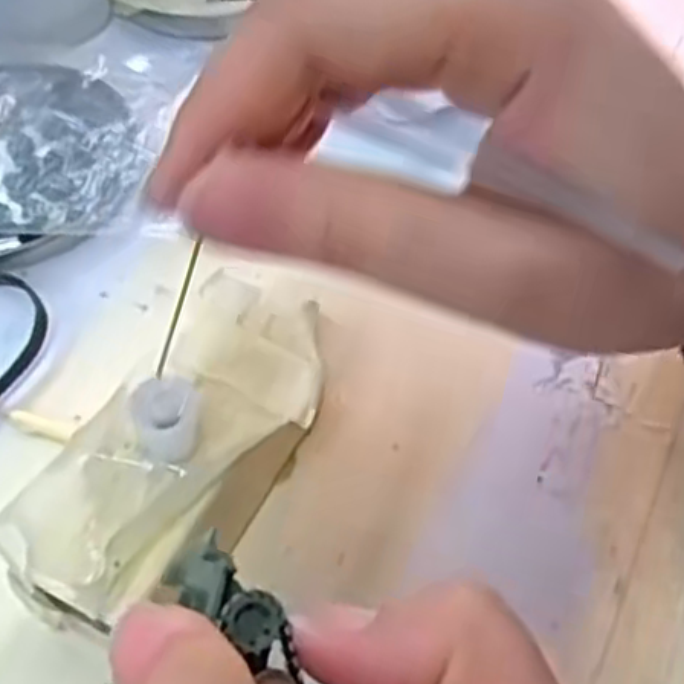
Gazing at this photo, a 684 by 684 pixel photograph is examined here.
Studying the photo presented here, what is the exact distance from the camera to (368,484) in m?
0.259

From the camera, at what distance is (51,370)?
0.908ft

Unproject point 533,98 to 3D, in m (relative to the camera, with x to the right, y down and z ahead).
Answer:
(0.033, -0.042, 0.166)

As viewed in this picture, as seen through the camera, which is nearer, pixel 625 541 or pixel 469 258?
pixel 469 258

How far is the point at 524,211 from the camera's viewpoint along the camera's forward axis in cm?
16.6

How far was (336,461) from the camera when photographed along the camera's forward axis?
0.857ft

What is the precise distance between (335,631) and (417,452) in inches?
4.41

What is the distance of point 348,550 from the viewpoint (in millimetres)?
249

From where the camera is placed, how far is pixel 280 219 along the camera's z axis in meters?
0.170

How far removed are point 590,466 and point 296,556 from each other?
0.257ft

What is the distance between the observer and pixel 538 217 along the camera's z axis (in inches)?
6.47

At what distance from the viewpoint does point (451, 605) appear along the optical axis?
0.152 metres

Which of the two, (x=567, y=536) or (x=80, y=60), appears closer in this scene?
(x=567, y=536)

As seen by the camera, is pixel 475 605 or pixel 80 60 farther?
pixel 80 60

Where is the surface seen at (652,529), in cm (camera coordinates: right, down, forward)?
(7.8, 4.7, 24.6)

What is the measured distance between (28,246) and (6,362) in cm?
3.8

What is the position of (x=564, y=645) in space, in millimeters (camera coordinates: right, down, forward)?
(52, 70, 233)

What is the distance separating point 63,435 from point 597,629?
0.467 ft

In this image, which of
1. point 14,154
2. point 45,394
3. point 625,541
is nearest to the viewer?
point 625,541

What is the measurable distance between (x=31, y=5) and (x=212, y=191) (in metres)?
0.198

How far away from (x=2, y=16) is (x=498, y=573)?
0.239 metres

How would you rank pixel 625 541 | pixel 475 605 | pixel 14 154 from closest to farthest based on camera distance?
pixel 475 605 < pixel 625 541 < pixel 14 154

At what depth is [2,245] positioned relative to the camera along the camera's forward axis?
298 mm
